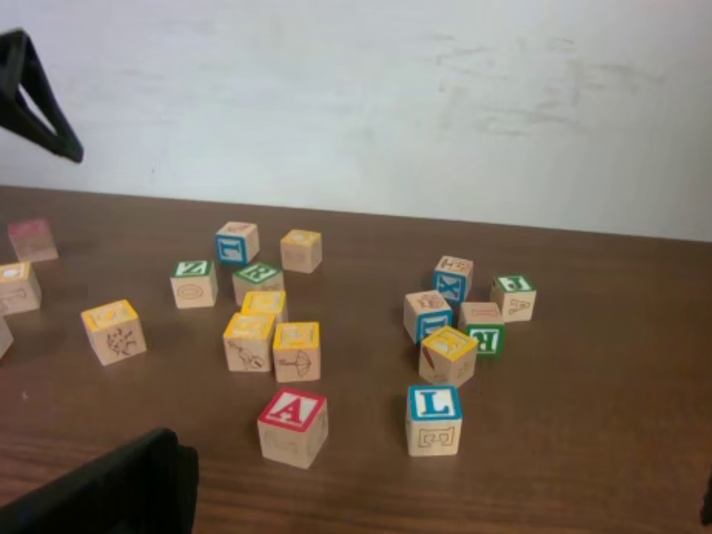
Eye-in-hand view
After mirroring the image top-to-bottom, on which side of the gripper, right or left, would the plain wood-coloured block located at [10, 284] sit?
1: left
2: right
1
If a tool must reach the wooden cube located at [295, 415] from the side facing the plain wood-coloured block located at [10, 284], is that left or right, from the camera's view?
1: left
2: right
1
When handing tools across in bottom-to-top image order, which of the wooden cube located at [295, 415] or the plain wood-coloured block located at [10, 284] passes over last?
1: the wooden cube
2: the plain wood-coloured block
2
